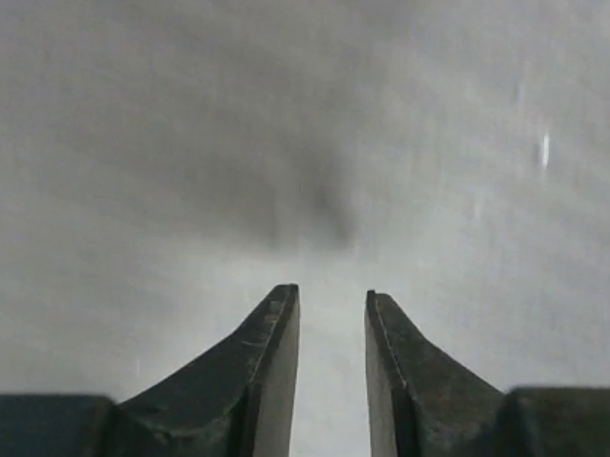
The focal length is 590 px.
The camera is separated from point 313,447 by 20.4cm.
The camera is separated from point 349,283 by 16.9cm.
The camera is separated from point 156,122 by 13.9cm.
